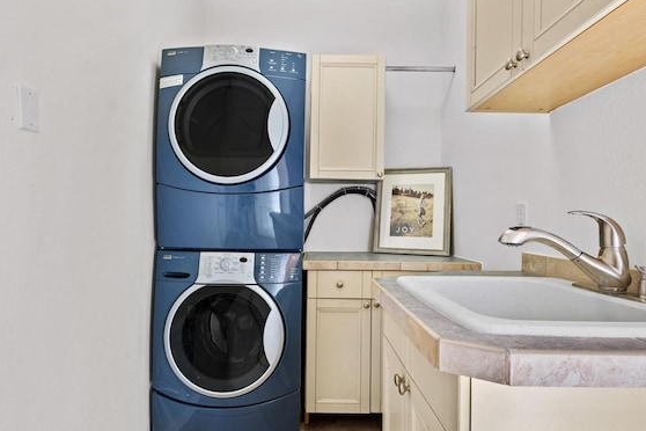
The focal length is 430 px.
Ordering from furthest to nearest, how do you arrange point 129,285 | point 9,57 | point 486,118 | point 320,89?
1. point 320,89
2. point 486,118
3. point 129,285
4. point 9,57

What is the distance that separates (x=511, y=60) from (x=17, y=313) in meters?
1.46

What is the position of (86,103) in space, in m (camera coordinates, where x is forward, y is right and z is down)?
(1.40, -0.78, -0.37)

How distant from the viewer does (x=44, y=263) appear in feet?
3.93

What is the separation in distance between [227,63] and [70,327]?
4.15 feet

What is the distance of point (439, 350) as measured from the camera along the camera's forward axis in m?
0.67

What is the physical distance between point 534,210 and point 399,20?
1759mm

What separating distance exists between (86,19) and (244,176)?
2.71ft

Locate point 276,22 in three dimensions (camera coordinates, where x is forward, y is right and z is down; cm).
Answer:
(280, -31, -126)

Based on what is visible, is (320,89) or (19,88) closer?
(19,88)

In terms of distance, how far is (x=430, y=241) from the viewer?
2.52 m

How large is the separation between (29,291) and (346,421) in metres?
1.74

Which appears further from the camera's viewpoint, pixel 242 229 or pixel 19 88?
pixel 242 229

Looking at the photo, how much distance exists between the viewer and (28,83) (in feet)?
3.70

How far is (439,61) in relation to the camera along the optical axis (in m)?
2.82

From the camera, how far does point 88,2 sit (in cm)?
141

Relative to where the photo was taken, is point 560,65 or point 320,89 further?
point 320,89

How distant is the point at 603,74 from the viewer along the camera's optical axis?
1163mm

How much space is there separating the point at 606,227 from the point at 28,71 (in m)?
1.55

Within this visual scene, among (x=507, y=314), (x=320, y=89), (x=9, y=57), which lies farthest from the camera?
(x=320, y=89)

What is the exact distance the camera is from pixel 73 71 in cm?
133

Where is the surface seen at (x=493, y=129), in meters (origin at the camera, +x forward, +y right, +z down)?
(1.99, 0.78, -0.39)

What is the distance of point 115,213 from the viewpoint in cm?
159
